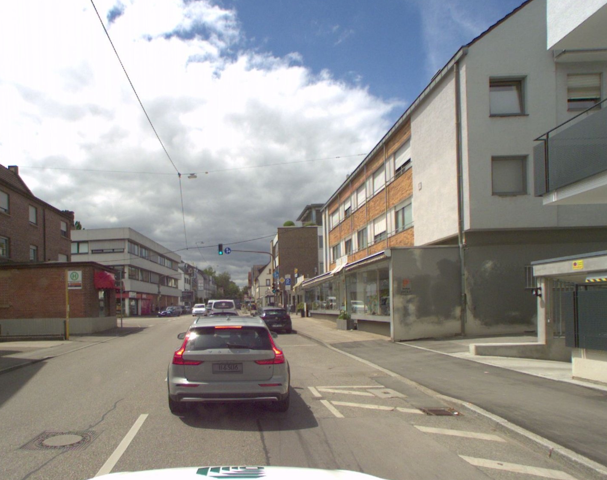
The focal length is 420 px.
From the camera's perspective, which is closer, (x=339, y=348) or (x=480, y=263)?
(x=339, y=348)

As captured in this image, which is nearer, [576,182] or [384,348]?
[576,182]

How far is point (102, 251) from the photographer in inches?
2278

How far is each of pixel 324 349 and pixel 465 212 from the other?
276 inches

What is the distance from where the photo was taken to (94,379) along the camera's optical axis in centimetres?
848

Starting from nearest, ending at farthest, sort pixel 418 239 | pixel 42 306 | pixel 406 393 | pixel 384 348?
pixel 406 393 → pixel 384 348 → pixel 418 239 → pixel 42 306

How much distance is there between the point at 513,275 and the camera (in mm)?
16770

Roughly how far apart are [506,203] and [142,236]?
54.6m

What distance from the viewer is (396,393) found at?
7727 mm

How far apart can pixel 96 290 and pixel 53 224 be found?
12.7m

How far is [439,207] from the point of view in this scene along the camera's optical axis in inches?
732

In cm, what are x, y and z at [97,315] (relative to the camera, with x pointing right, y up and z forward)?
(-1257, -438, 2317)

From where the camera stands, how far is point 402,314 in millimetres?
15873

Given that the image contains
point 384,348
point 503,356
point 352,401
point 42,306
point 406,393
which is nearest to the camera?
point 352,401

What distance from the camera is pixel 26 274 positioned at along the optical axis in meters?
21.9

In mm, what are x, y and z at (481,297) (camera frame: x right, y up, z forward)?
(6269, -2171, 16447)

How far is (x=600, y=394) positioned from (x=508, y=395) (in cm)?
131

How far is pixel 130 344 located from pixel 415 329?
37.8ft

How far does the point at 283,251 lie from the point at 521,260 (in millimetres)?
38690

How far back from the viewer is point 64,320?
18.7 m

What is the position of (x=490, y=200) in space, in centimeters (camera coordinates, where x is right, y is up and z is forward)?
(631, 120, 1645)

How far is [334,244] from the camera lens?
119ft
